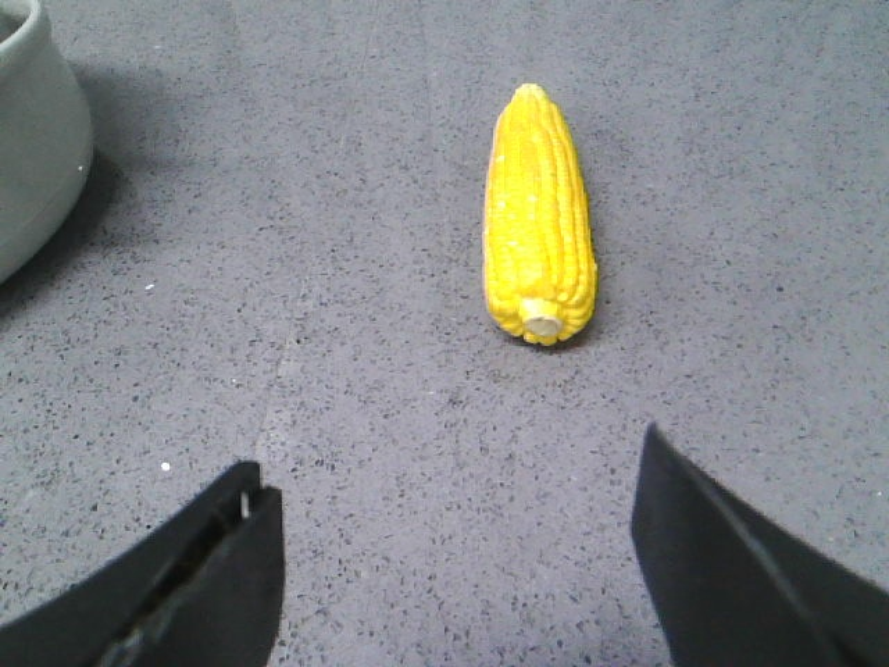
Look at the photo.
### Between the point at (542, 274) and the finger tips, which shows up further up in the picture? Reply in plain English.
The point at (542, 274) is further up in the picture.

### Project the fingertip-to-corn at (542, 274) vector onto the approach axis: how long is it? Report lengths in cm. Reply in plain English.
18.1 cm along the approach axis.

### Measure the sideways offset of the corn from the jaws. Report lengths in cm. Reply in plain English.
For the corn: 3.9 cm to the right.

